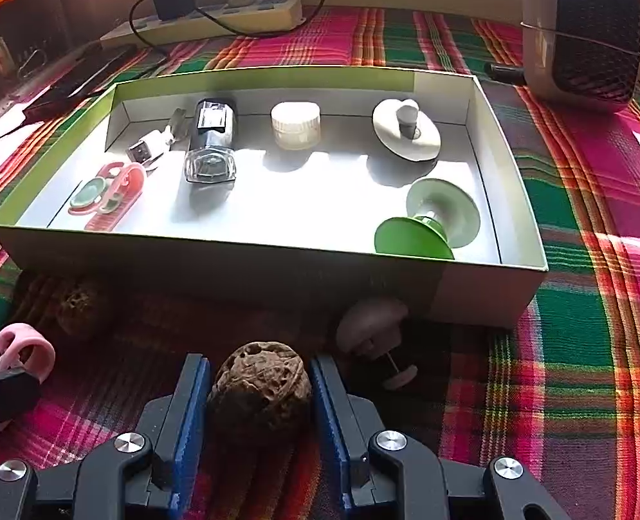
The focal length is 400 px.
The depth of the surface at (47, 452) is 11.0 centimeters.
Between the surface at (15, 116) and the surface at (290, 266), the one that lies farther from the camera is the surface at (15, 116).
The range from the camera to the surface at (151, 28) is 38.5 centimeters.
Between the surface at (386, 13) and the surface at (168, 192), the nearer to the camera turns out to be the surface at (168, 192).
In this image, the depth of the surface at (489, 192) is roughly 18.4 centimeters.
